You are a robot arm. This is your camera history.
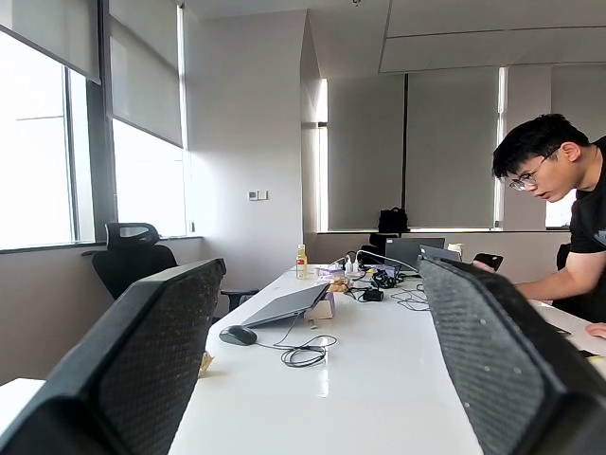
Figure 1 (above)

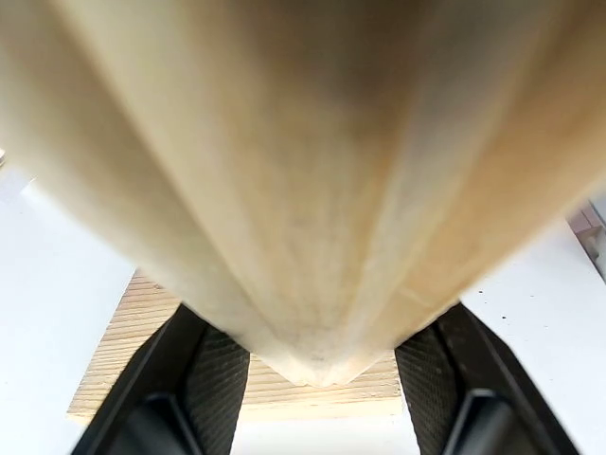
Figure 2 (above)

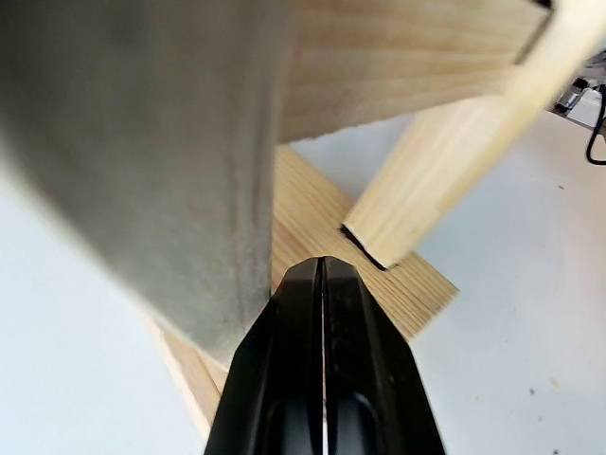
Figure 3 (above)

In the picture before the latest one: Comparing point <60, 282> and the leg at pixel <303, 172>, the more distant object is point <60, 282>.
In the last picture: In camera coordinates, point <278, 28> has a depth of 40 millimetres.
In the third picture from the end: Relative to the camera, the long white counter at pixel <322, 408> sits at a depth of 476 millimetres.
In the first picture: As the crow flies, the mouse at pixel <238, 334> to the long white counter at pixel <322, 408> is 334 millimetres.
